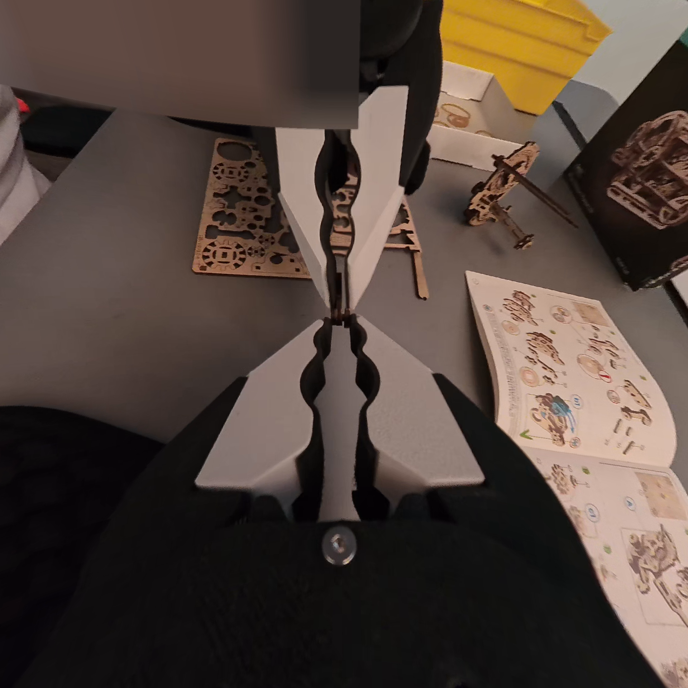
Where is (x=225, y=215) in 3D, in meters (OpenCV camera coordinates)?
(-0.097, -0.105, 0.237)

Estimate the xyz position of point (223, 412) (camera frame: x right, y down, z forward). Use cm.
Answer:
(-3.4, 1.9, 8.2)

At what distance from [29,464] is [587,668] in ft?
0.61

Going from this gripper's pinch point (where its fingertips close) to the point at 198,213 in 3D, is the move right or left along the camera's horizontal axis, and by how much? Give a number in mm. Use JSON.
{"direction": "left", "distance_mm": 115}

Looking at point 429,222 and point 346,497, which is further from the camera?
point 429,222

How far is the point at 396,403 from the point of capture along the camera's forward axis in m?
0.08

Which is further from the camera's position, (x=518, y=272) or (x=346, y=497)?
(x=518, y=272)

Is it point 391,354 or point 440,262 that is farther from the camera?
point 440,262

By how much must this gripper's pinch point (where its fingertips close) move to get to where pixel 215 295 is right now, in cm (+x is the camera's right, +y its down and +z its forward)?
(-8.8, -2.1, 4.8)

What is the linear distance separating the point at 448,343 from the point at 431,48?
6.54 inches

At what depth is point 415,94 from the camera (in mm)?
128

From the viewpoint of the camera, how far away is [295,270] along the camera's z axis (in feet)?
0.73

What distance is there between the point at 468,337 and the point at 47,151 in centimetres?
57.6

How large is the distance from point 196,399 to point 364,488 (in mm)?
109

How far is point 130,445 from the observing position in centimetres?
13.7

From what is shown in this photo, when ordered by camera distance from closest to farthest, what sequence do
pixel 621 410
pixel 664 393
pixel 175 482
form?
pixel 175 482 → pixel 621 410 → pixel 664 393

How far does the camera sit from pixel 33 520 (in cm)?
11.5

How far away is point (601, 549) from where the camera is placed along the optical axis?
0.563 feet

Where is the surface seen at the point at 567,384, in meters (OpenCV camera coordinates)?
(0.159, 0.029, 0.206)

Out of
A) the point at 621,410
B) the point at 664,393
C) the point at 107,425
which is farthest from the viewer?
the point at 664,393

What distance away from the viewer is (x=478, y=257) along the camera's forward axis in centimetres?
27.7

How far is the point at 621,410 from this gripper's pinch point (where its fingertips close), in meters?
0.22

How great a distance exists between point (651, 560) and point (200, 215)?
0.39m

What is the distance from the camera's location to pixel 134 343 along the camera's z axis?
0.572 ft

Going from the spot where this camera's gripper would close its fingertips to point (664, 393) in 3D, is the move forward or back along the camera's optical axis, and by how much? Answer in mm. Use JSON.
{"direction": "forward", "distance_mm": 89}

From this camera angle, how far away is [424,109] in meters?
0.13

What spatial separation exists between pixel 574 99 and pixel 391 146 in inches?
26.42
